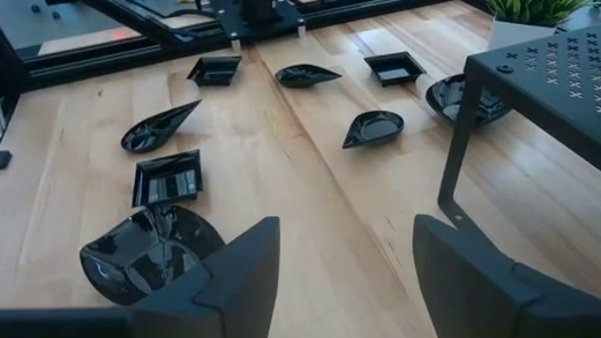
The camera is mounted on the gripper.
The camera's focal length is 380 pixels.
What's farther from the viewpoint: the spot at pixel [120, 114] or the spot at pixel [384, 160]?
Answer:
The spot at pixel [120, 114]
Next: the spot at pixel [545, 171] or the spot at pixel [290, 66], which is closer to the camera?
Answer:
The spot at pixel [545, 171]
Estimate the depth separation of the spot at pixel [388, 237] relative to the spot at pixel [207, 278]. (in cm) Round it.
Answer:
23 cm
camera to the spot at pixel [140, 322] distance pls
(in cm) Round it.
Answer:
4 cm
